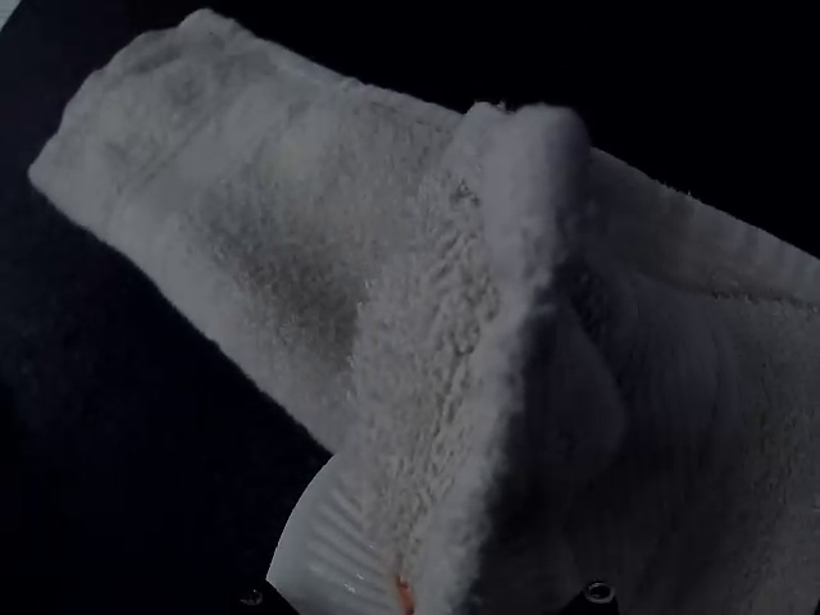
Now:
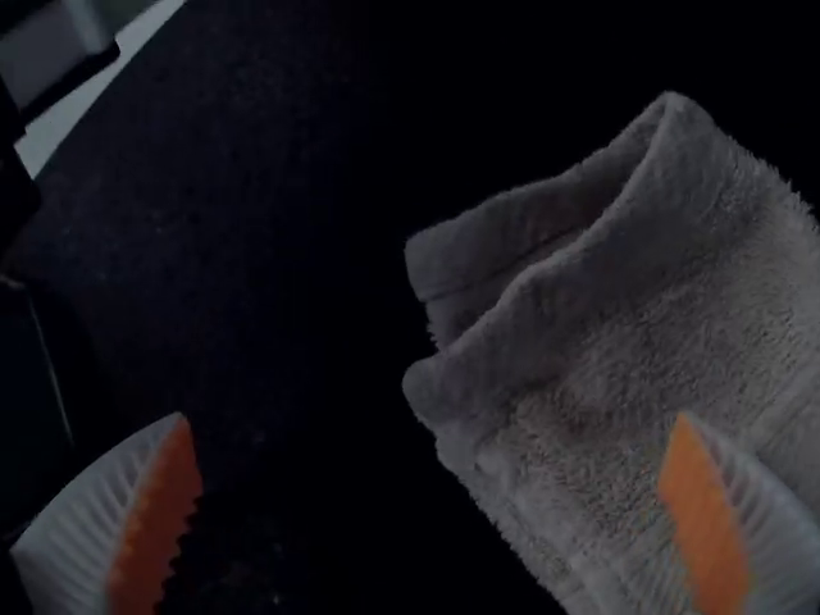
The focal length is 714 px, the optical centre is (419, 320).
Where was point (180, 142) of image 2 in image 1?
out of view
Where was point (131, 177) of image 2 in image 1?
out of view
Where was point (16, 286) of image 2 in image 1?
out of view
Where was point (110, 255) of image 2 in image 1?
out of view
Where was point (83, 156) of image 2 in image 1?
out of view
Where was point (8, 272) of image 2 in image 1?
out of view
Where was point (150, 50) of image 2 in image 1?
out of view
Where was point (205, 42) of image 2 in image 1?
out of view
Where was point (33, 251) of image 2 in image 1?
out of view
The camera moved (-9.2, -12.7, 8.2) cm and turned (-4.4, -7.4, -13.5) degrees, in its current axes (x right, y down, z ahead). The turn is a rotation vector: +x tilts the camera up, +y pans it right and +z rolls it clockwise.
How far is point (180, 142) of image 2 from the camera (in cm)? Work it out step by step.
In image 1: out of view, so can't triangulate
Estimated depth ~ 29.5 cm
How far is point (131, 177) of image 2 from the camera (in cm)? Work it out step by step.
In image 1: out of view, so can't triangulate
Estimated depth ~ 30.7 cm
